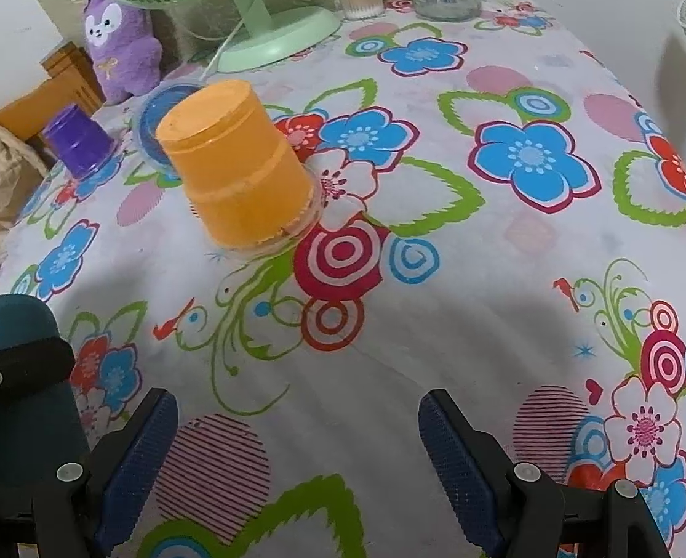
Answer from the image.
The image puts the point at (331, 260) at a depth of 0.19 m.
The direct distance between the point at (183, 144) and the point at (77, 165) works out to 0.30 m.
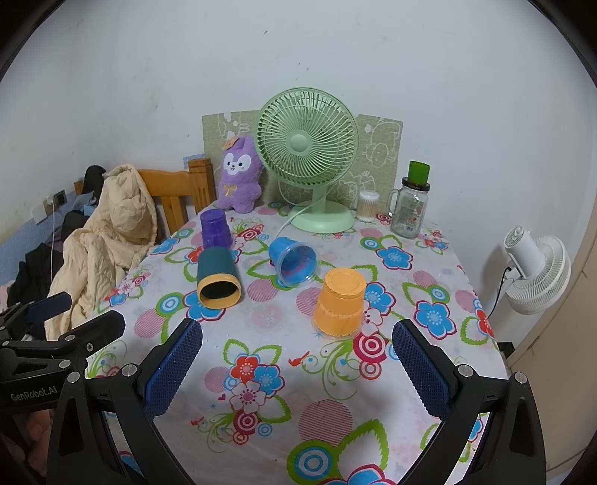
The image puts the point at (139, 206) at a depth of 0.66 m.
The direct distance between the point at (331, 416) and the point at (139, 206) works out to 0.82 m.
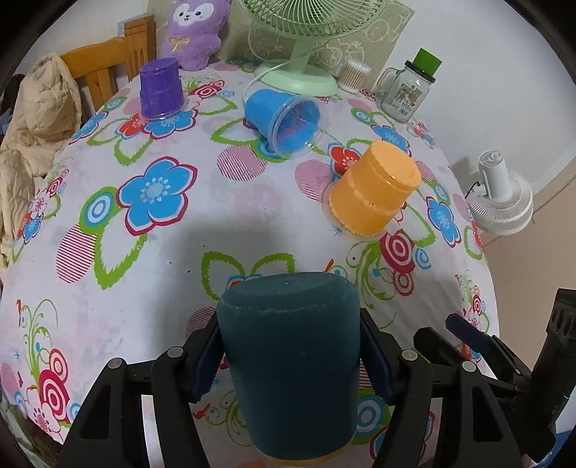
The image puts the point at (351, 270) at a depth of 0.20 m.
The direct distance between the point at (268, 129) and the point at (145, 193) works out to 0.14 m.
